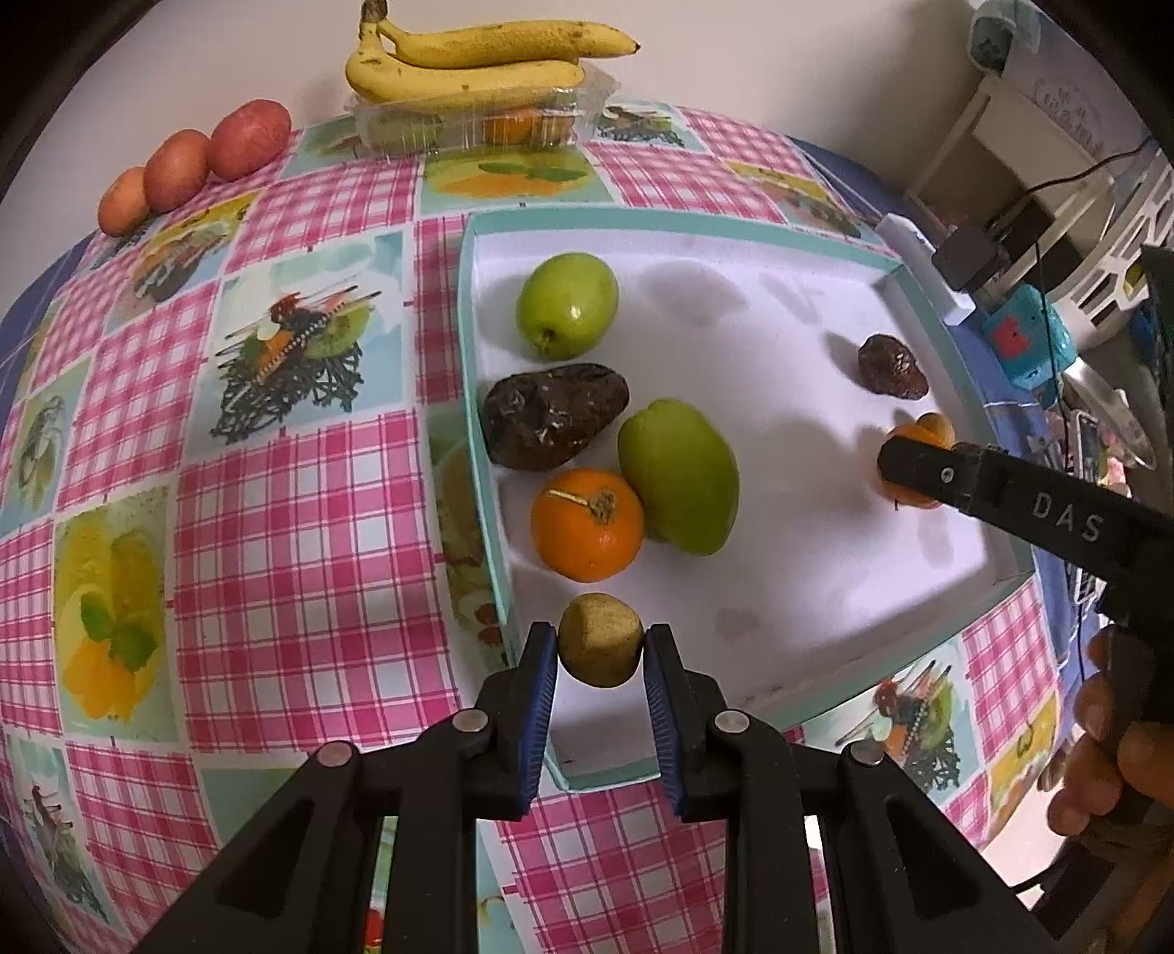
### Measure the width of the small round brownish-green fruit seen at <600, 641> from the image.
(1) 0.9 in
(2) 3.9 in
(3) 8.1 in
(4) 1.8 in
1

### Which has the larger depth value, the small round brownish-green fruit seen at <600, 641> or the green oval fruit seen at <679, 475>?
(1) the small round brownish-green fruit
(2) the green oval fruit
2

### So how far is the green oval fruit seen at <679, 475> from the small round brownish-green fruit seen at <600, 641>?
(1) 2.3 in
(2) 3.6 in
1

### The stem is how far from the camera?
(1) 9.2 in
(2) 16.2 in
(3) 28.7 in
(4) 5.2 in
4

